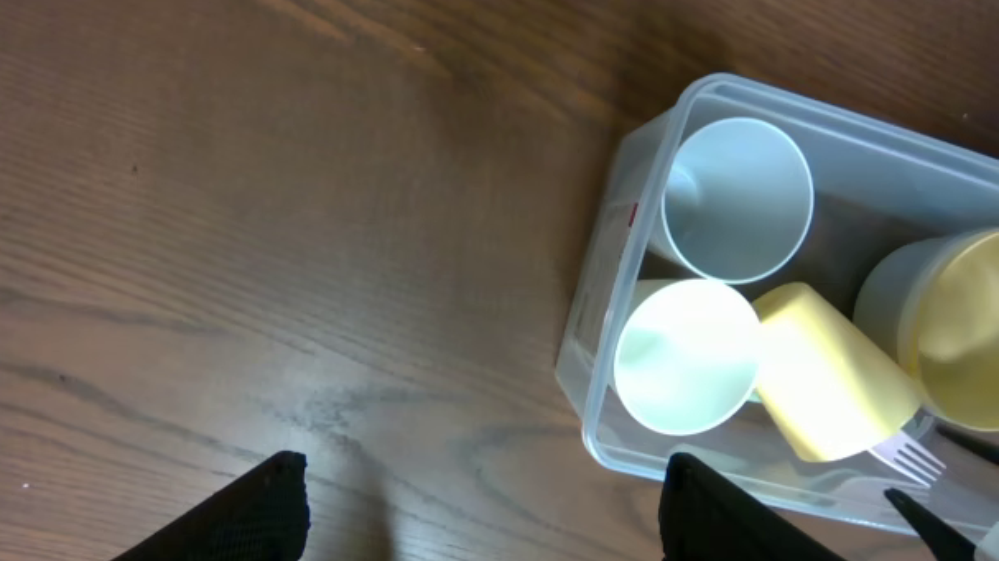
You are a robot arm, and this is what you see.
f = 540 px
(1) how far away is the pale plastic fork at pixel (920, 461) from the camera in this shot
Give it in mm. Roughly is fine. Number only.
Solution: 347
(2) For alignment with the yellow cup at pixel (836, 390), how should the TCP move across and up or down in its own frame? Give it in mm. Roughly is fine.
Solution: right by 188; down by 97
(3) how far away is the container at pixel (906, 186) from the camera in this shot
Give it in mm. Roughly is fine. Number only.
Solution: 311
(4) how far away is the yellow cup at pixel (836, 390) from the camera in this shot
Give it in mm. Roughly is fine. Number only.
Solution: 279
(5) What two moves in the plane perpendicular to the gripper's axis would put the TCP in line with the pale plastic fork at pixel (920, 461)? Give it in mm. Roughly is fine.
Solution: right by 289; down by 180
